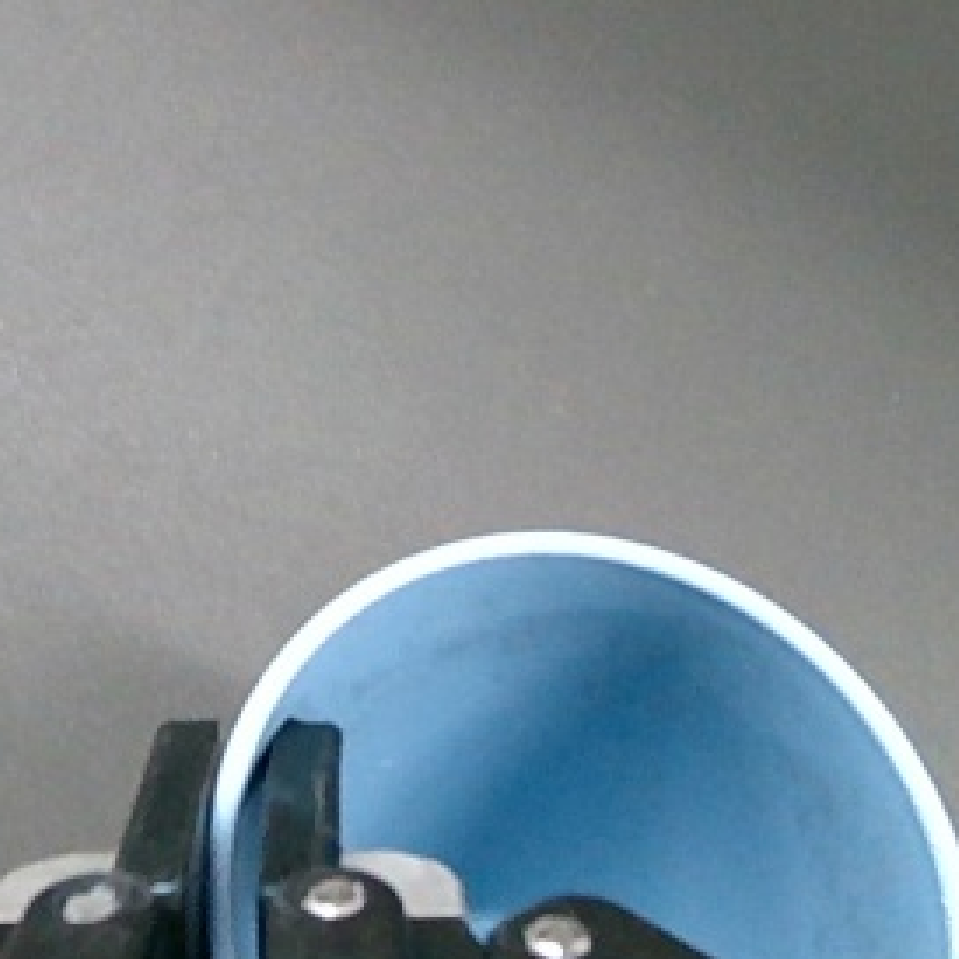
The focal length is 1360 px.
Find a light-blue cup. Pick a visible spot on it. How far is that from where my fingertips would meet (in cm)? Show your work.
Where the fingertips would meet: at (251, 864), depth ≈ 16.4 cm
Light-blue cup: at (572, 712), depth ≈ 18.5 cm
Ahead = object depth - fingertip depth = 18.5 - 16.4 = 2.1 cm
Right of the fingertips ≈ 4.3 cm
Down from the fingertips ≈ -1.3 cm
Total distance = √(ahead² + right² + down²) = √(2.1² + 4.3² + (-1.3)²) = 5.0 cm
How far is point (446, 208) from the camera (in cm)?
31.0
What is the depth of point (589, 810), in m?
0.197
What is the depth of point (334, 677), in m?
0.164
